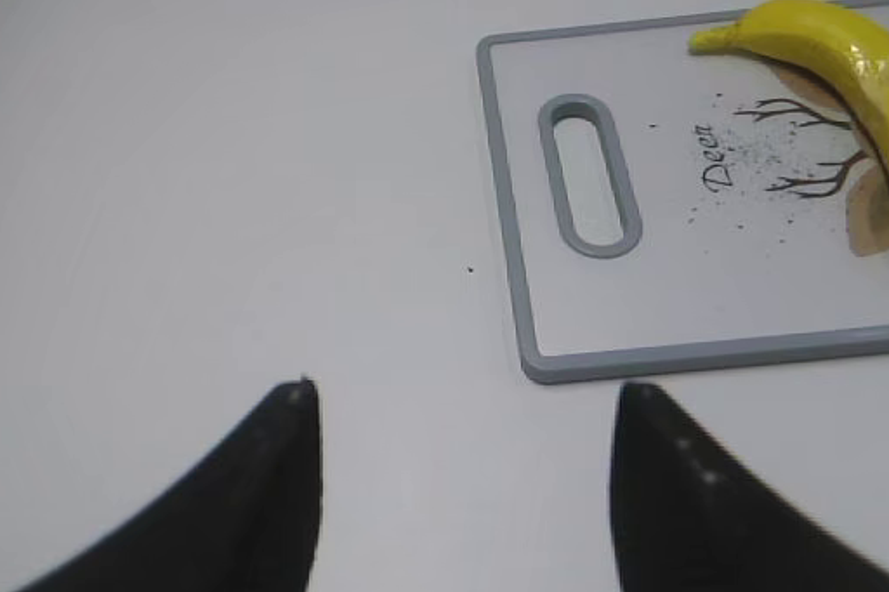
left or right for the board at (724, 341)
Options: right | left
right
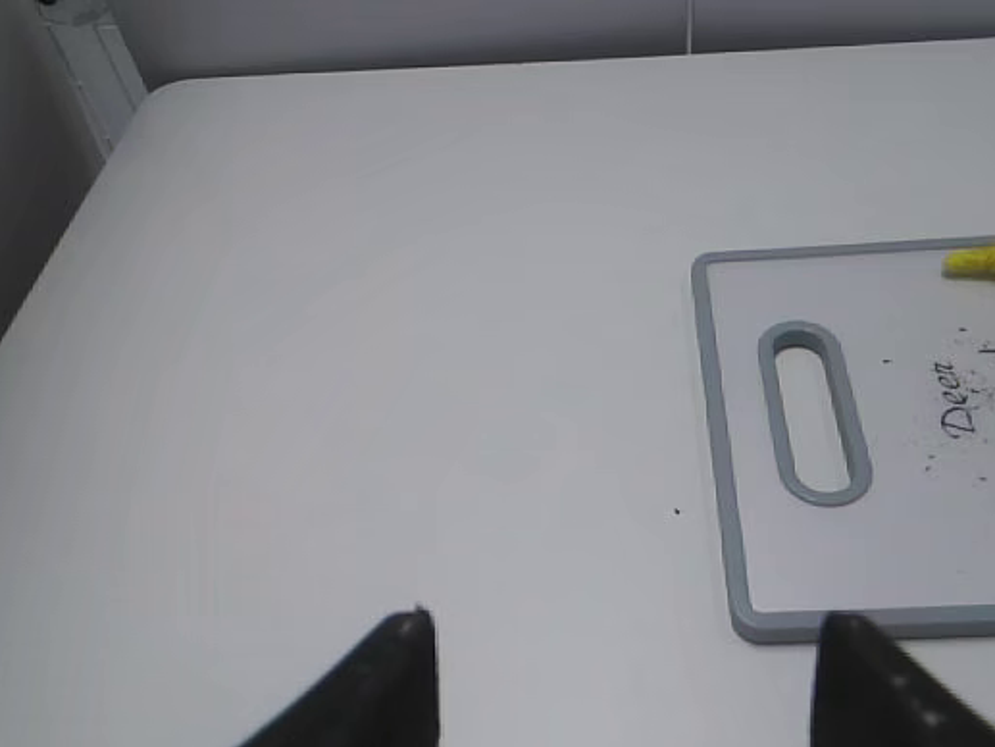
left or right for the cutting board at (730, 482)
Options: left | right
right
